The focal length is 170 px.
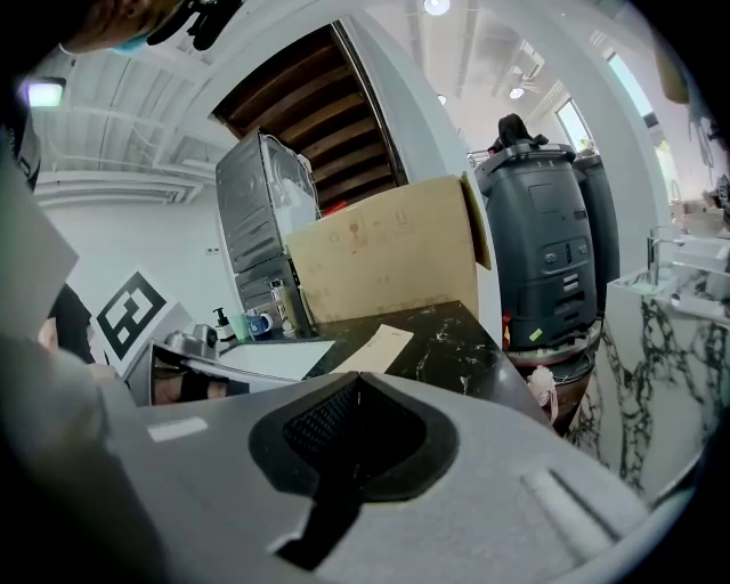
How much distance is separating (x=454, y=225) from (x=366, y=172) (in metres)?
1.871

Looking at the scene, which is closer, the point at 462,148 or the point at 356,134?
the point at 462,148

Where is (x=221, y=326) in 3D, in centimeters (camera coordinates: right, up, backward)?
(-59.2, -16.3, -59.0)

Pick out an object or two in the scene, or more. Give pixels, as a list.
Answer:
- sachet [375,348]

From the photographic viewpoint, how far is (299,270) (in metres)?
0.514

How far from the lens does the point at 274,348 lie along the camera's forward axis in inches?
17.14

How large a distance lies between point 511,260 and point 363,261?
2.214ft

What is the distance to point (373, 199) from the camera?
1.290 feet

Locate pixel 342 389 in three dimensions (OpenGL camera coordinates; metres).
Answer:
(-0.011, -0.055, -0.085)

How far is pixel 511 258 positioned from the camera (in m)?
0.615

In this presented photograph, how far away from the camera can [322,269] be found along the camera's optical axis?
0.490 meters

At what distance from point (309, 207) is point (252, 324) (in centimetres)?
82.8

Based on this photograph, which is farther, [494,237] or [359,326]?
[494,237]

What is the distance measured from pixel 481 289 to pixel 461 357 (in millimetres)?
442

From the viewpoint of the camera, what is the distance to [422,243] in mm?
403

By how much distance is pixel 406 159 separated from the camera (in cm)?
145.5

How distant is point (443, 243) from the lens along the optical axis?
39.4cm
